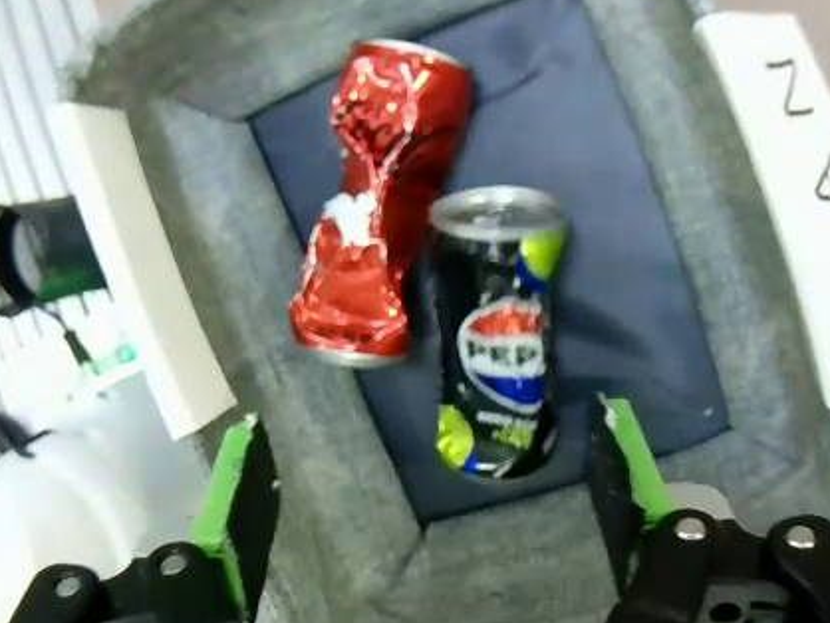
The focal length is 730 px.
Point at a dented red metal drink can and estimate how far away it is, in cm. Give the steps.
Location: (376, 193)
Opposite edges: (335, 355), (417, 46)
Span in pixels = √((417 - 335)² + (355 - 46)²) = 320 px
Real span ≈ 12.6 cm
Distance from the camera = focal length × real span / span in pixels = 730 × 12.6 / 320 = 28.7 cm
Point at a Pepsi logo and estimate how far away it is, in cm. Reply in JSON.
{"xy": [495, 336], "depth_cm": 28.2}
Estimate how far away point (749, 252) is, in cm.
26.2
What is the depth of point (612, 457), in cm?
12.9
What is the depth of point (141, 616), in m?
0.10
